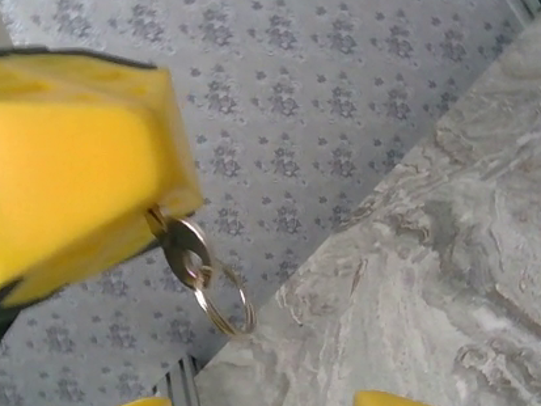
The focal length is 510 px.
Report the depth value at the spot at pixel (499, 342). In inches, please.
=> About 16.1 inches.
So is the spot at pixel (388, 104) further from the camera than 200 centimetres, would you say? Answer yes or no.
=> No.
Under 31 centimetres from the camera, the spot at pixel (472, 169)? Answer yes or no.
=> No.
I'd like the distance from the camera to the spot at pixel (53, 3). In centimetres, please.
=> About 60.3 centimetres.
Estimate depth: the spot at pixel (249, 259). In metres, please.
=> About 0.759 metres.
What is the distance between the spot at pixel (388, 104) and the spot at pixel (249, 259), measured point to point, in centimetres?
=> About 30.5 centimetres.
